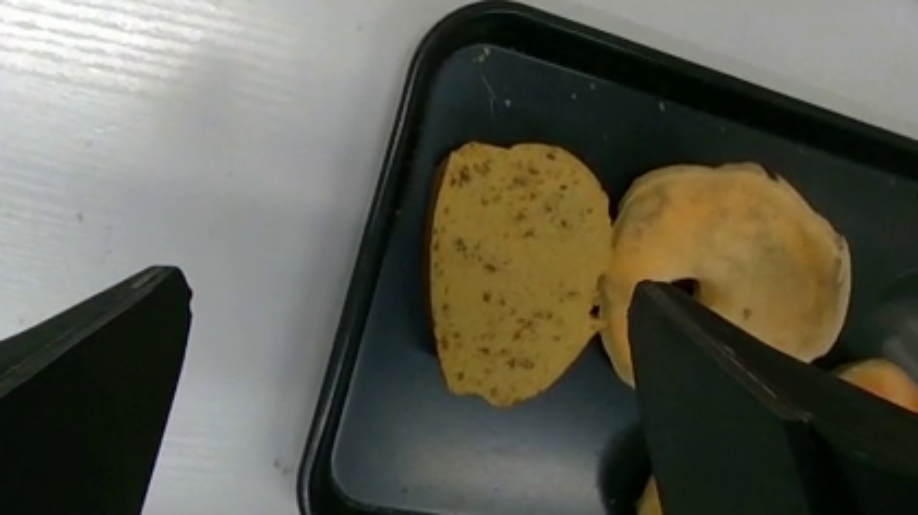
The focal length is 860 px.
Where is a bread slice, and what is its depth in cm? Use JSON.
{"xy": [517, 230], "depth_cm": 35.1}
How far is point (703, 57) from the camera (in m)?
0.391
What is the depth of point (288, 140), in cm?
34.7
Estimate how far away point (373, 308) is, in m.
0.365
